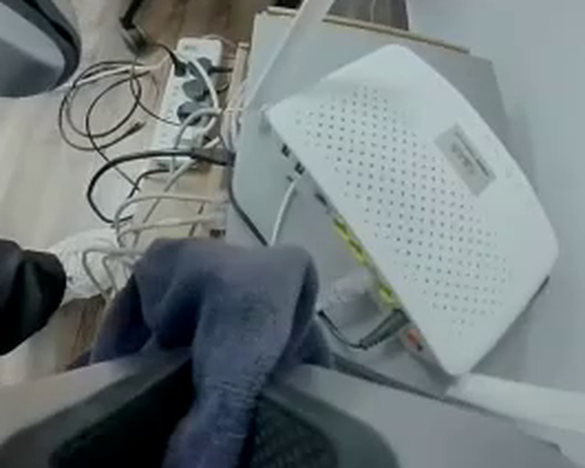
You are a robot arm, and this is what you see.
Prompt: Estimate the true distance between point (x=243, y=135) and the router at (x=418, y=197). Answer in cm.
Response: Close to 11.5 cm.

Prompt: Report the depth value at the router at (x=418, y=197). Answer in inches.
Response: The depth is 7.2 in.

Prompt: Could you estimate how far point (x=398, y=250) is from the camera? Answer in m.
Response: 0.178 m.

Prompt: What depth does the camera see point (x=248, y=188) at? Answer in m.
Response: About 0.207 m.

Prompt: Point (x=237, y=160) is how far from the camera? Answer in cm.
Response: Its depth is about 21.1 cm.

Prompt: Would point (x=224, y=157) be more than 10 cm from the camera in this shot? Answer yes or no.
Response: yes

